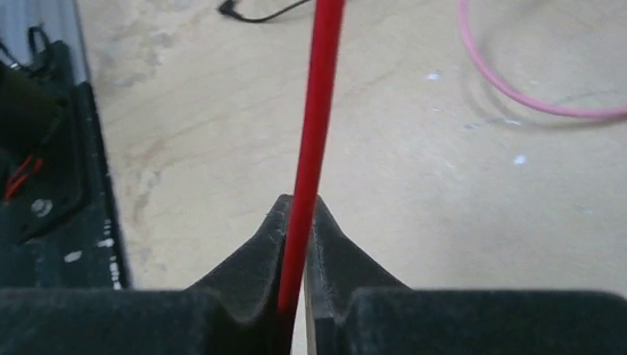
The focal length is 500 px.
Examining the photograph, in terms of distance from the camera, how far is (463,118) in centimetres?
26.6

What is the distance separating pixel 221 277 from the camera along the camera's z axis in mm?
86

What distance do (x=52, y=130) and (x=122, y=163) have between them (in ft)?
0.255

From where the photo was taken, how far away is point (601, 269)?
0.696 ft

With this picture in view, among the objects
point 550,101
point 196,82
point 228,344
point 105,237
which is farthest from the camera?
point 196,82

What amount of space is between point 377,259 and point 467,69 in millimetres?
118

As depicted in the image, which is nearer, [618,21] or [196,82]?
[618,21]

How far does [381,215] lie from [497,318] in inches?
9.12

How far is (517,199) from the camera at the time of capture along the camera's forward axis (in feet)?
0.782

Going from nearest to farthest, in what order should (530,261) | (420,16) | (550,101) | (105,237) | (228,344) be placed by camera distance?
(228,344) → (530,261) → (550,101) → (420,16) → (105,237)

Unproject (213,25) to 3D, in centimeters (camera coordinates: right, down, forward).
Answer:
(-8.0, -12.2, 38.9)

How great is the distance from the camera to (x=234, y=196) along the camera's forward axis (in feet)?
1.019

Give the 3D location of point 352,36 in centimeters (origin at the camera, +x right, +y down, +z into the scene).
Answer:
(2.5, -9.3, 32.2)

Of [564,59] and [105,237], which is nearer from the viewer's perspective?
[564,59]

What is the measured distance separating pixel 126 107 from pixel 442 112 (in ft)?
0.829

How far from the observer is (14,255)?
36.5 centimetres

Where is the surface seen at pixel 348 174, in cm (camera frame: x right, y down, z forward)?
(2.0, -0.2, 28.2)

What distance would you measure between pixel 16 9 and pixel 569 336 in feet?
2.125

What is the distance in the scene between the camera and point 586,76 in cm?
24.7

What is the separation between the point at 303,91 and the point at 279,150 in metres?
0.043

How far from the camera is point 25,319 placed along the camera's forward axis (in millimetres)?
33

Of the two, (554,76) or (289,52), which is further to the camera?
(289,52)

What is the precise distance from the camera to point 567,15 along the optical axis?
0.264 meters
